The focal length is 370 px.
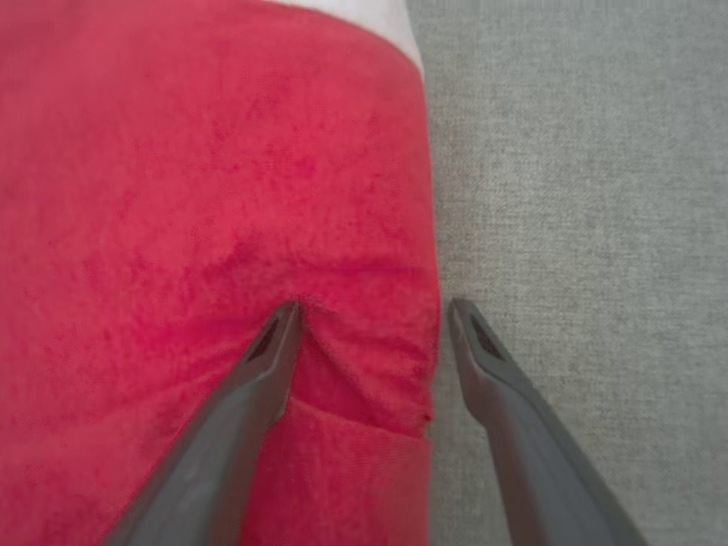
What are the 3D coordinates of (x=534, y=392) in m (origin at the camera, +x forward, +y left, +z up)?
(0.073, -0.035, -0.024)

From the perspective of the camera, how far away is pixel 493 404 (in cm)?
7.3

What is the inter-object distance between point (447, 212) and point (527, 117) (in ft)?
0.12

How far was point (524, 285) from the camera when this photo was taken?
101 mm

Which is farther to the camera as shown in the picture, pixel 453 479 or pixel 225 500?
pixel 453 479

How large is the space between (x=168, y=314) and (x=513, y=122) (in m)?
0.11

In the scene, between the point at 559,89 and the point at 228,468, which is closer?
the point at 228,468

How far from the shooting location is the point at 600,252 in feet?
0.33

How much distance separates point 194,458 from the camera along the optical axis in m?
0.06

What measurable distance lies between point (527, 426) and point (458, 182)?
2.79 inches

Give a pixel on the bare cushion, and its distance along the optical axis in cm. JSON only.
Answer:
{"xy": [660, 228], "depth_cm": 9.9}

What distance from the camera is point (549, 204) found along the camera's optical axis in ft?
0.34

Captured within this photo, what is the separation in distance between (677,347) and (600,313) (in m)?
0.02

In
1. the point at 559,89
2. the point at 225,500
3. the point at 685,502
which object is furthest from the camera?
the point at 559,89

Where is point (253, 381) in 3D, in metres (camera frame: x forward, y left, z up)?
(0.080, 0.024, -0.023)

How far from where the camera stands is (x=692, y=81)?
106mm

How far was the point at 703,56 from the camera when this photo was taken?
107 millimetres

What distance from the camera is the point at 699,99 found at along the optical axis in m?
0.10

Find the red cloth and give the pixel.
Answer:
(130, 228)
